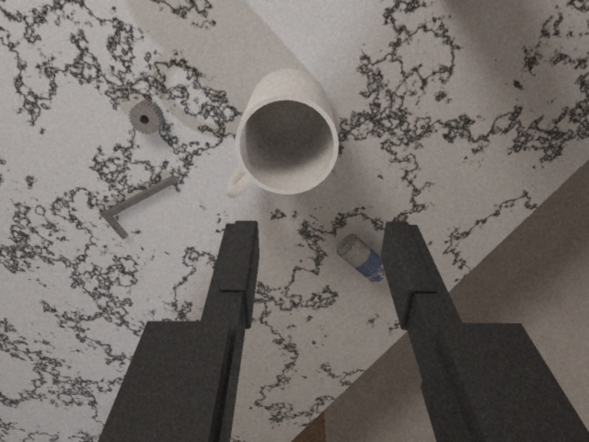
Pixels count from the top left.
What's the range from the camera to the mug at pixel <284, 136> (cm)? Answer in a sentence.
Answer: Along the camera's viewing axis, the mug at pixel <284, 136> is 35.1 cm out.
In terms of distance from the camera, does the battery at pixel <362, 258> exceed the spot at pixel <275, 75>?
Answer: Yes.
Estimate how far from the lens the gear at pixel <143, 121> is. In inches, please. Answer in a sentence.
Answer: The distance from the camera to the gear at pixel <143, 121> is 13.4 in.
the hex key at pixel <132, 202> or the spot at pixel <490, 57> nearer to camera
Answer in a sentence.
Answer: Between the hex key at pixel <132, 202> and the spot at pixel <490, 57>, the one that comes first in depth is the spot at pixel <490, 57>.
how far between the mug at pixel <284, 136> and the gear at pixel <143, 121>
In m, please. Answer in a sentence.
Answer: The vector from the mug at pixel <284, 136> to the gear at pixel <143, 121> has a length of 0.121 m.
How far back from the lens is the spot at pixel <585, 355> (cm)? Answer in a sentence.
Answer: Along the camera's viewing axis, the spot at pixel <585, 355> is 53.3 cm out.
